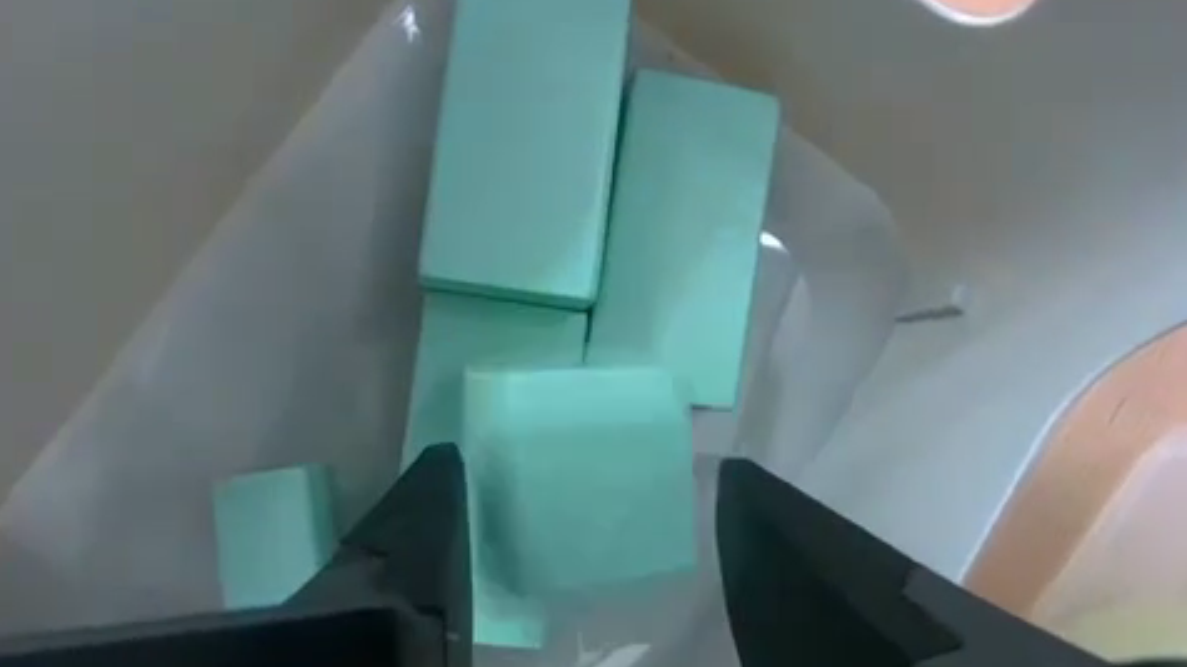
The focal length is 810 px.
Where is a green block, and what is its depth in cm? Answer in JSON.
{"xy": [576, 448], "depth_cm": 10.7}
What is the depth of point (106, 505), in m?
0.148
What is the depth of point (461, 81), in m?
0.133
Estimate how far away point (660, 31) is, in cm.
16.2
